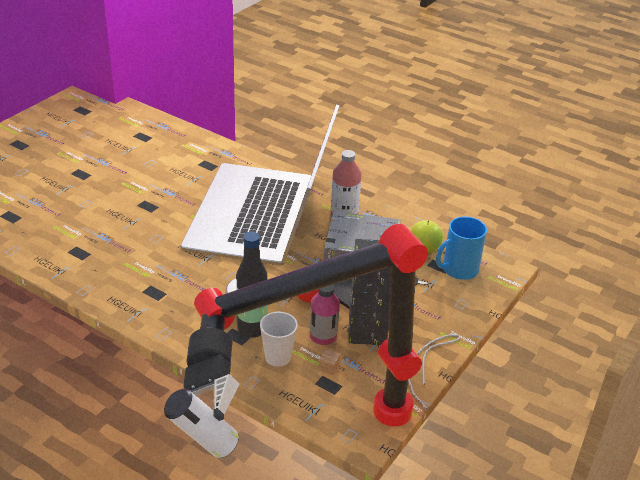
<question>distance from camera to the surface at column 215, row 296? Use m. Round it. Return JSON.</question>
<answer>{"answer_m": 1.6}</answer>
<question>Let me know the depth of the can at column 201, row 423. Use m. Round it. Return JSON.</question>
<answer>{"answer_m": 1.4}</answer>
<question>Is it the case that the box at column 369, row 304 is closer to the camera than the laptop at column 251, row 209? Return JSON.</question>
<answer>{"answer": true}</answer>
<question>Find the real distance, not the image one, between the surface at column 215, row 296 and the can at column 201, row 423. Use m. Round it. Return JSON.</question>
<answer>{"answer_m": 0.3}</answer>
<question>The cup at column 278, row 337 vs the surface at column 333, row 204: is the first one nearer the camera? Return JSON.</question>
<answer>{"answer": true}</answer>
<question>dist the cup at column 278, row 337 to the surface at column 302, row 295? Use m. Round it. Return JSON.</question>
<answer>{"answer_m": 0.2}</answer>
